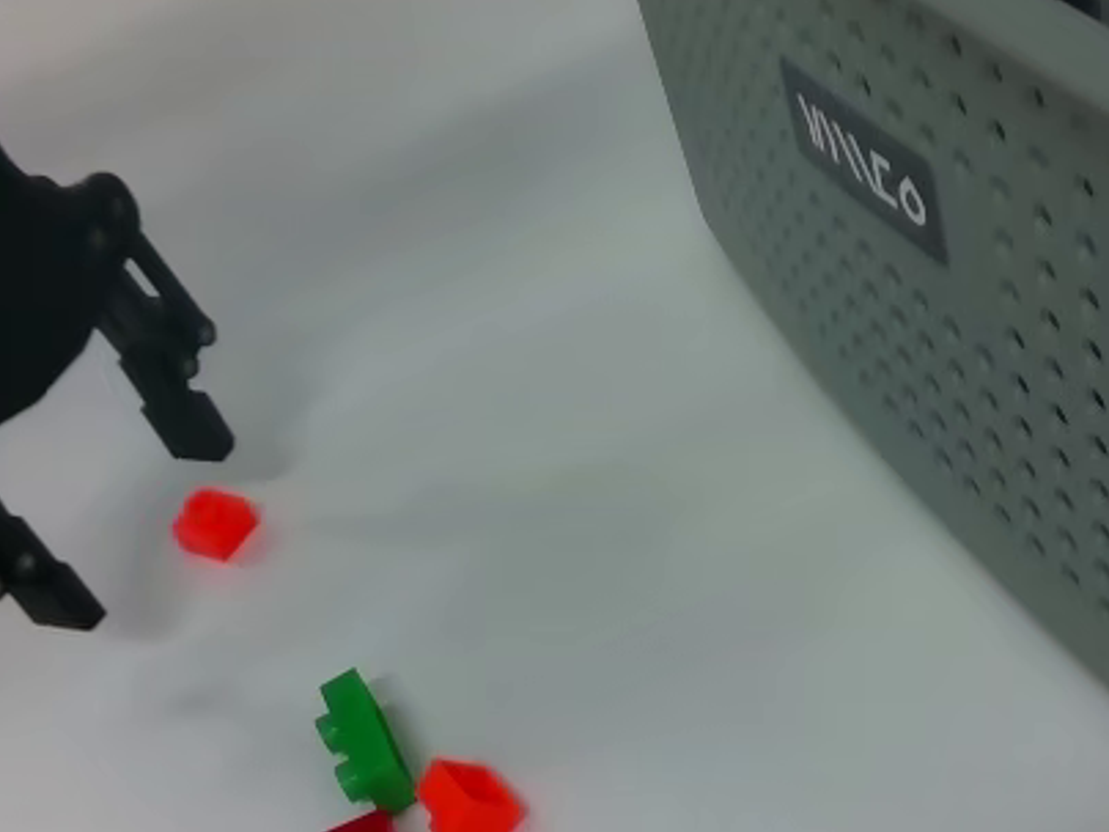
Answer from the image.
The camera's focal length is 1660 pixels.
The width of the separate tiny red block is 1.9 cm.
From the viewpoint of this photo, the separate tiny red block is 42.4 cm away.
